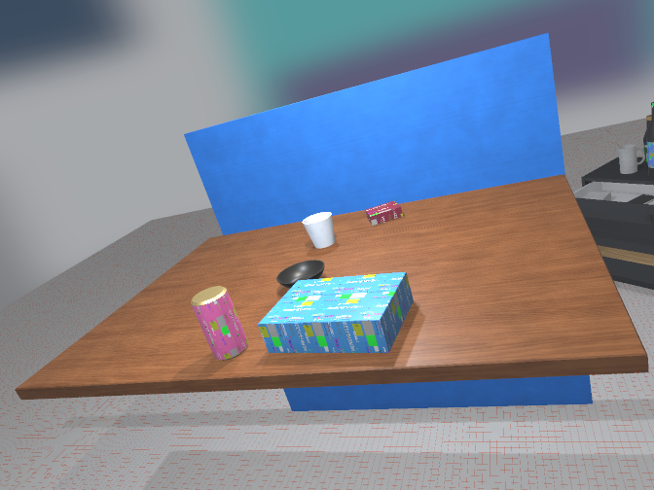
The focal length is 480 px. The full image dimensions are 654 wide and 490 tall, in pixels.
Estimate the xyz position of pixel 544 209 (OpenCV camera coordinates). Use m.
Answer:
(0.497, -0.081, 1.087)

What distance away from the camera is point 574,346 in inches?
25.03

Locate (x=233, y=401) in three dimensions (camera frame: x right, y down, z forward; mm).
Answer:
(-441, 734, 2282)

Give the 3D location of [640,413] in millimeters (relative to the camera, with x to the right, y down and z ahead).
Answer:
(1021, 550, 1537)

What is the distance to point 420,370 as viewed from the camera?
698 millimetres

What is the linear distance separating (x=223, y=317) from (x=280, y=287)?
277 millimetres

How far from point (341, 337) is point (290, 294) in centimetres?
17.5

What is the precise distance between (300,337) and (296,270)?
0.338 meters

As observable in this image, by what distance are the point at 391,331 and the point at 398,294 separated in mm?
72

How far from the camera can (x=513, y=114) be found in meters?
1.333

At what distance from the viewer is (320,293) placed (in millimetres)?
877

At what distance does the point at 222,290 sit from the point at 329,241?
463 millimetres

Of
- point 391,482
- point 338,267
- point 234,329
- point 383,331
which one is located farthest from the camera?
point 391,482

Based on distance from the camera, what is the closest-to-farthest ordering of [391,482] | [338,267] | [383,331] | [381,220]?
[383,331] < [338,267] < [381,220] < [391,482]

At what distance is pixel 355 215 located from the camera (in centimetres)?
146.0

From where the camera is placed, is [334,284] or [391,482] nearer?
[334,284]

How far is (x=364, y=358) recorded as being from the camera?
0.755 metres

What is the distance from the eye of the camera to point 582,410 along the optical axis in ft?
5.310

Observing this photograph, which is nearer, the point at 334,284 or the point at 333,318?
the point at 333,318

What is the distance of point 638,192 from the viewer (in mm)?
2087

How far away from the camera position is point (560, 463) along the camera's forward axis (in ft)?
4.795

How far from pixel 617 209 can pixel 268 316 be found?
1655mm
